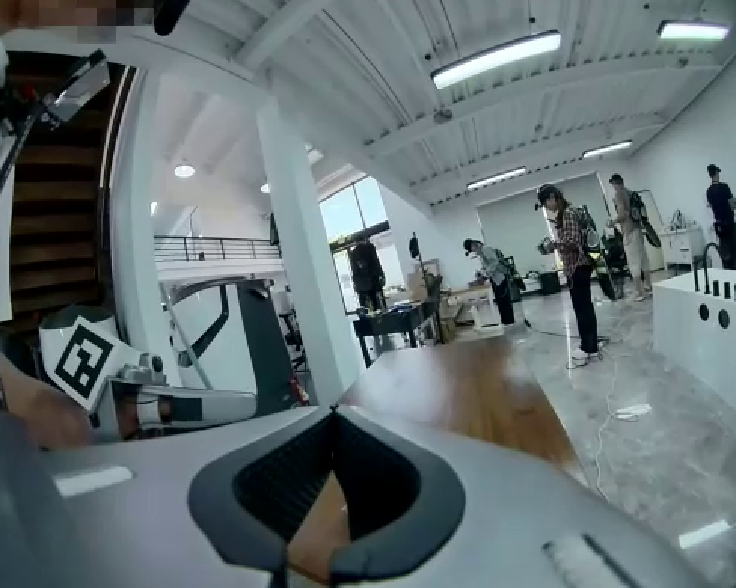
**Question:** For this photo, is pixel 147,254 or pixel 303,287 closer to the camera?
**Answer:** pixel 147,254

**Question:** From the camera's point of view, which is nearer: pixel 355,174 or pixel 287,163?
**Answer:** pixel 287,163

**Question:** Estimate depth: pixel 130,248. Report lengths in m.
**Answer:** 0.64 metres

